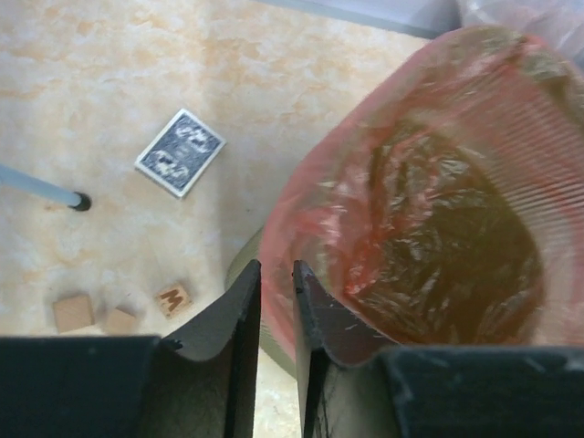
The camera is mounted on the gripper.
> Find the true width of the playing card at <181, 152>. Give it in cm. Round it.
6
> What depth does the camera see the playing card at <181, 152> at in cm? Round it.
45
